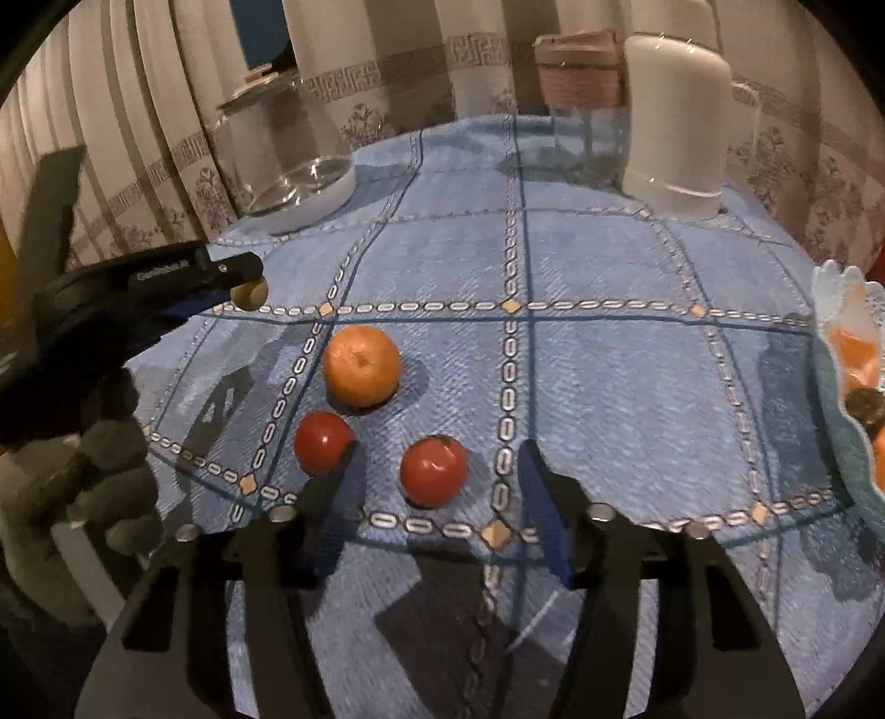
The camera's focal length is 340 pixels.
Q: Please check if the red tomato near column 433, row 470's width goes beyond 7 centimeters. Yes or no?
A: no
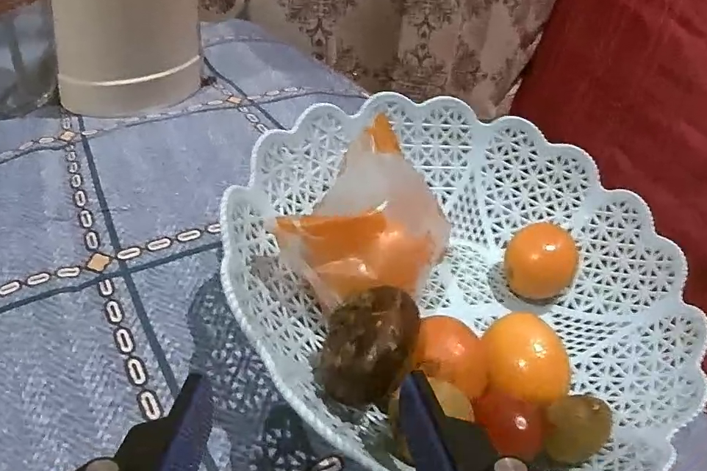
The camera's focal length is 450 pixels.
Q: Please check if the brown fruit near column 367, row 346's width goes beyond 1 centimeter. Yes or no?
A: yes
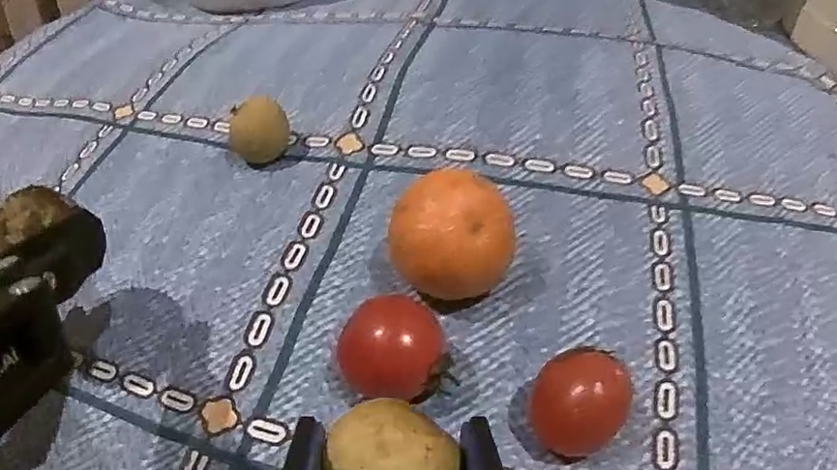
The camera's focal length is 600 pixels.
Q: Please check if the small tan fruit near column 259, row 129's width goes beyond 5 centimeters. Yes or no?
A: no
